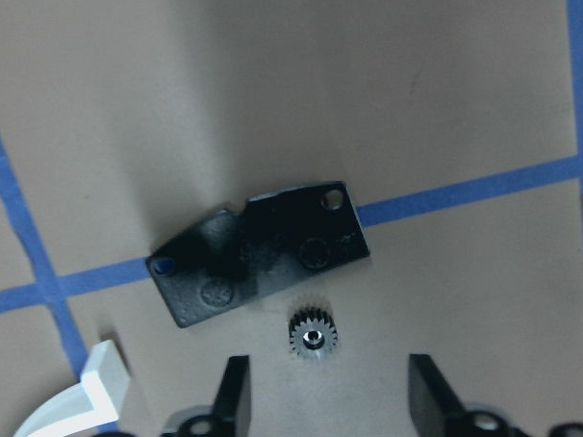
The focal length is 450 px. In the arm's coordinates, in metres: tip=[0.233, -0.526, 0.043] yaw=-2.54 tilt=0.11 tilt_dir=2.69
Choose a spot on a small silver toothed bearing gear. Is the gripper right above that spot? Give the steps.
Small silver toothed bearing gear: pixel (314, 336)
Going straight down, the gripper lands at: (318, 332)
Gap right in the image: about -0.001 m
Gap up in the image: about -0.004 m
Image right, in the arm's axes = (cos(yaw), sin(yaw)) = (cos(-2.54), sin(-2.54)) = (-0.824, -0.566)
Image up, in the arm's axes = (-sin(yaw), cos(yaw)) = (0.566, -0.824)
Move = gap right * image right + gap up * image up = -0.001 * (-0.824, -0.566) + (-0.004) * (0.566, -0.824) = (-0.001, 0.004) m
Goal = tip + move = (0.233, -0.526) + (-0.001, 0.004) = (0.232, -0.522) m
Distance to move = sqrt((-0.001)^2 + 0.004^2) = 0.004 m
Lined up (within 0.02 m)? 0.004 < 0.02, so yes
